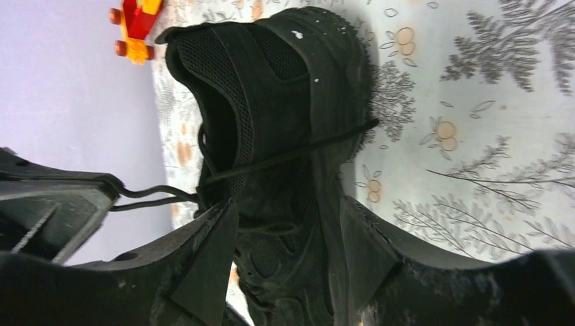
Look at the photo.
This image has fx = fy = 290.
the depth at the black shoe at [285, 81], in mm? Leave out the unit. 158
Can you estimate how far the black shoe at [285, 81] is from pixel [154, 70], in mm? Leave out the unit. 519
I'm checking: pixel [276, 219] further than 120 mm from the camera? yep
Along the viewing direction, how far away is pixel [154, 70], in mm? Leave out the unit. 579
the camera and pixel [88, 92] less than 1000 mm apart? yep
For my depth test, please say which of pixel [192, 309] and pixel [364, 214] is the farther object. pixel [364, 214]
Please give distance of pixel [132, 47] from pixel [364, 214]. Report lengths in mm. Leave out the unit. 571
